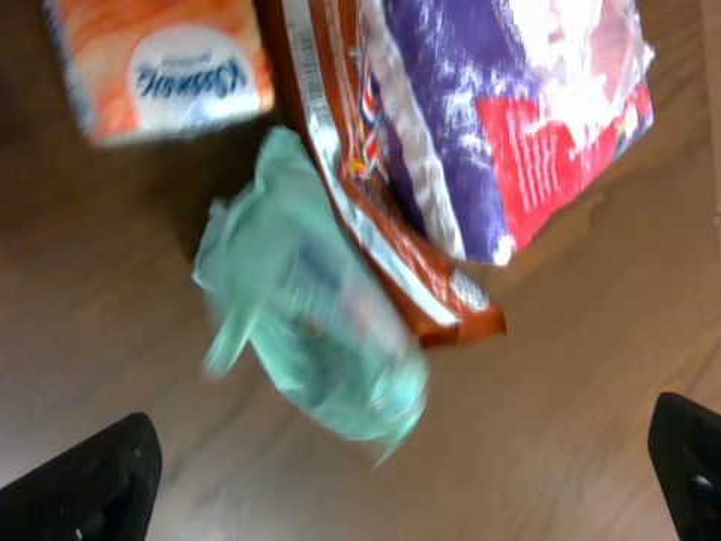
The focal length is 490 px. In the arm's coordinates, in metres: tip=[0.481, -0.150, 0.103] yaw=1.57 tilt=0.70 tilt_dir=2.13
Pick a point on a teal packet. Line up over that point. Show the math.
Teal packet: pixel (296, 299)
Going straight down, the gripper lands at: (227, 343)
Offset right in the picture ≈ 0.009 m
Offset up in the picture ≈ 0.021 m
Picture right, in the arm's axes = (cos(yaw), sin(yaw)) = (cos(1.57), sin(1.57)) = (0.001, 1.000)
Picture up, in the arm's axes = (-sin(yaw), cos(yaw)) = (-1.000, 0.001)
Move = offset right · picture right + offset up · picture up = 0.009 · (0.001, 1.000) + 0.021 · (-1.000, 0.001) = (-0.021, 0.009) m
Goal = tip + move = (0.481, -0.150) + (-0.021, 0.009) = (0.460, -0.141) m
Length of the move = √((-0.021)² + 0.009²) = 0.023 m
Lined up before the move (within 0.02 m)? 0.023 ≥ 0.02, so no
